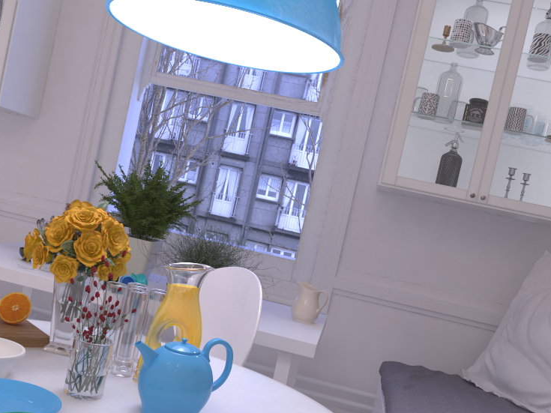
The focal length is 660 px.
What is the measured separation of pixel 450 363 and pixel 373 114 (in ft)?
4.13

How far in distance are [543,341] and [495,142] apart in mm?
833

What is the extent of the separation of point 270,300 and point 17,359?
2.16 m

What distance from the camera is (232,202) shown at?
6.75m

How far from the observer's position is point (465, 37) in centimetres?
284

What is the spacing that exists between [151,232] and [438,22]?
1507 mm

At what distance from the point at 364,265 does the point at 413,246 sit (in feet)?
0.82

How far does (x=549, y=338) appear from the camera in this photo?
8.72 feet

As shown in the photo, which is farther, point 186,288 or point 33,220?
point 33,220

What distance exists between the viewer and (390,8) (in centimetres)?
326

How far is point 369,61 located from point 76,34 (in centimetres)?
152

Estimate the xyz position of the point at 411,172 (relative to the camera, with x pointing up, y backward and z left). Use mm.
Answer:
(142, -2851, -576)

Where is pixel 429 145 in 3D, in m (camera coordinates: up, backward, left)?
(0.26, -2.85, -0.65)

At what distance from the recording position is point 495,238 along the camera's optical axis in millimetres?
3180

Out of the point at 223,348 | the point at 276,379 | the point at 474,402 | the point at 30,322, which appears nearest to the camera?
the point at 30,322

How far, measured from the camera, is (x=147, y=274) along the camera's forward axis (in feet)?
9.42

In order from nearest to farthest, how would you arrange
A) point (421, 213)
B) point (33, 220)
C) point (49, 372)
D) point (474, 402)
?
point (49, 372) → point (474, 402) → point (421, 213) → point (33, 220)

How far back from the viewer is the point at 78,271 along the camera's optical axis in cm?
144

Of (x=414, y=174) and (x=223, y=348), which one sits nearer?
(x=223, y=348)

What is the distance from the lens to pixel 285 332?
92.9 inches

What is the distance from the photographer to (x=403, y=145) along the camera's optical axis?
286 cm

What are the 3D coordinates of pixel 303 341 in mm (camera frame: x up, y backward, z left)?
(-464, -2271, -98)

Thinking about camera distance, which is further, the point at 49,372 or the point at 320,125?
the point at 320,125
